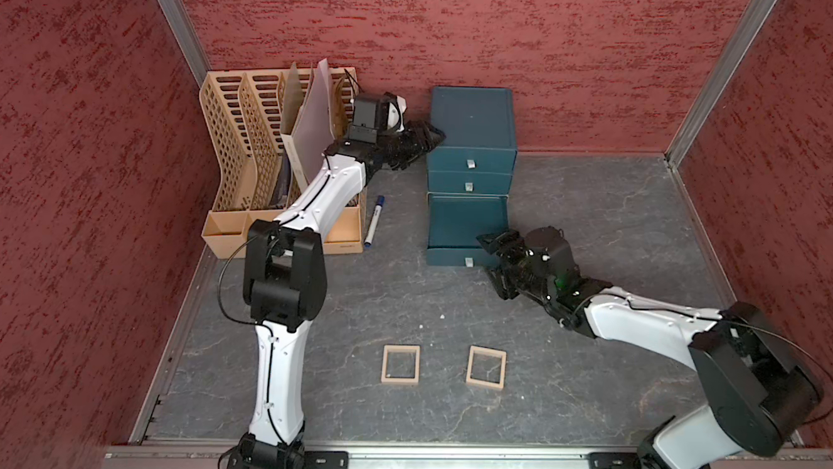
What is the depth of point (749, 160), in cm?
98.6
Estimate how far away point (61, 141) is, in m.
0.67
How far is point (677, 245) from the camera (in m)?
1.06
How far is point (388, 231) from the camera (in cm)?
107.9
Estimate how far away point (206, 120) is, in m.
0.99
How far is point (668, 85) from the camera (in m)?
1.10
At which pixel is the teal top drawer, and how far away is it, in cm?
(497, 160), 96.2 cm
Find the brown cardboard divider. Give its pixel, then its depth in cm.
(290, 82), 99.5 cm
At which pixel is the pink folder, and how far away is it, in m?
(314, 131), 0.930 m
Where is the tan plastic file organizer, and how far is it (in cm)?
(243, 108), 99.1 cm
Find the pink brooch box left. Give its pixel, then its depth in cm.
(399, 363), 88.0 cm
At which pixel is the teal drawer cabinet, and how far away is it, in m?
(476, 154), 0.963 m
